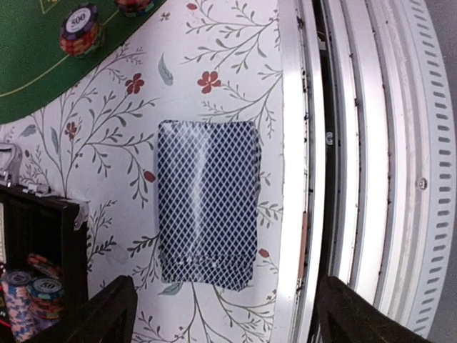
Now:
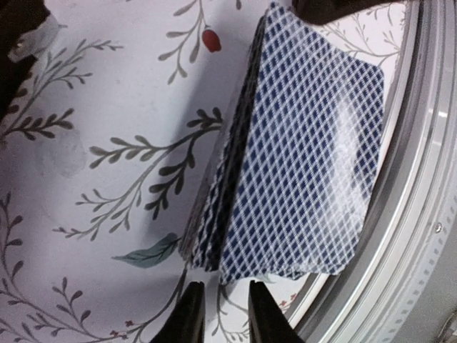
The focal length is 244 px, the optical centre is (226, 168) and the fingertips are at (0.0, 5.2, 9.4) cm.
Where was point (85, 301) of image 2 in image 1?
[155, 320]
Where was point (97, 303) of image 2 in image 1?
[161, 320]
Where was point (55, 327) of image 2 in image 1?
[147, 341]
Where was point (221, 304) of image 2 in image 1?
[225, 307]
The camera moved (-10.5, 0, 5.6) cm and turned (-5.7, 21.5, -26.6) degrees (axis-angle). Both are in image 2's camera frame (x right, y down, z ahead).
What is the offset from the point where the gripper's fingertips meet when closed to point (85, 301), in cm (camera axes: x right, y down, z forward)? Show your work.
Same point in image 1: (155, 320)
Lens distortion: too large to triangulate
Depth ≈ 8.6 cm
Right of the camera ≈ -6.4 cm
Down from the camera ≈ 6.0 cm
From the fingertips = (right, down, depth) − fingertips = (-6.4, 6.0, 8.6) − (0.0, 5.2, 9.4) = (-6.4, 0.8, -0.8) cm
Between the fingers? no
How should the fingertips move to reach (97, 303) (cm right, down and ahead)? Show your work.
Same point in image 1: (161, 320)
Lens distortion: too large to triangulate
Depth ≈ 8.8 cm
Right of the camera ≈ -5.8 cm
Down from the camera ≈ 6.1 cm
From the fingertips = (right, down, depth) − fingertips = (-5.8, 6.1, 8.8) − (0.0, 5.2, 9.4) = (-5.8, 0.9, -0.6) cm
Between the fingers? no
